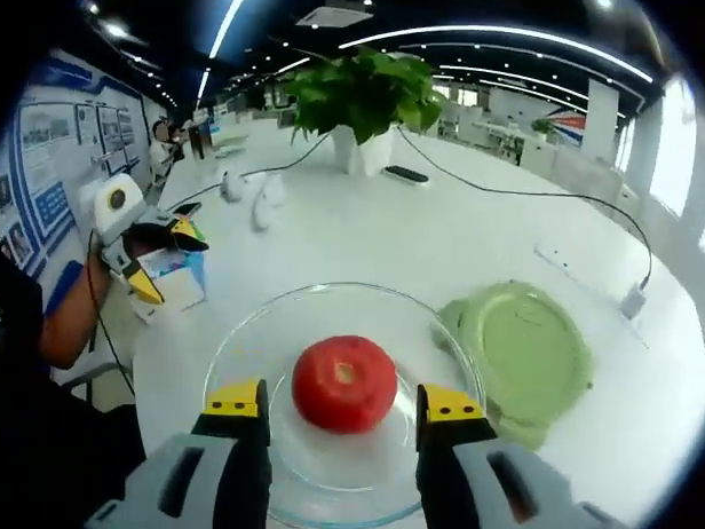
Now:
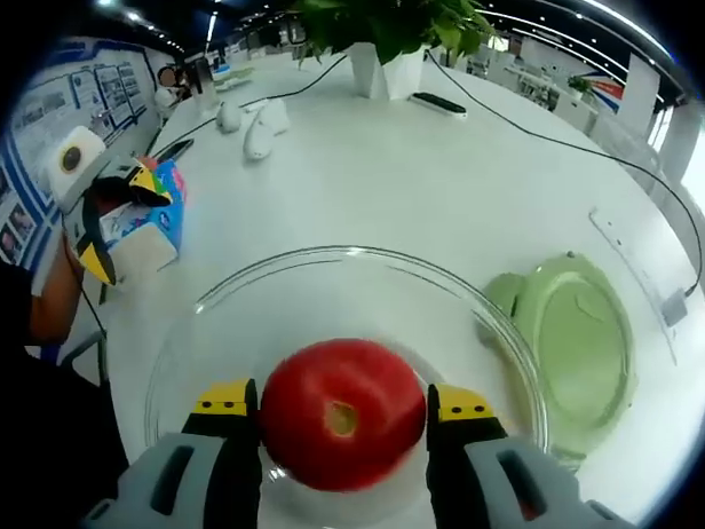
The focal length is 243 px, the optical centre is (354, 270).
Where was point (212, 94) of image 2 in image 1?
[212, 160]
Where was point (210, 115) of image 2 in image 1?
[212, 180]
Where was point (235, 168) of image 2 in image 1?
[244, 234]
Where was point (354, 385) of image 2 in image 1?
[349, 352]
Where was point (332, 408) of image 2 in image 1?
[338, 365]
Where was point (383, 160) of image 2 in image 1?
[361, 229]
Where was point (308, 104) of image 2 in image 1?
[299, 178]
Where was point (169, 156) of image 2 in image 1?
[180, 215]
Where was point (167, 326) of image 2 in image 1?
[198, 348]
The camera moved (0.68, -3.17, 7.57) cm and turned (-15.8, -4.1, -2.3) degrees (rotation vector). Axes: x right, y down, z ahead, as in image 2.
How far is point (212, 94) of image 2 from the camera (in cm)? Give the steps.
Same point in image 1: (212, 160)
Lens distortion: too large to triangulate
Estimated depth ≈ 47.7 cm
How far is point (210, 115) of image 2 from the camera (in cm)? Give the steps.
Same point in image 1: (212, 180)
Lens distortion: too large to triangulate
Estimated depth ≈ 47.6 cm
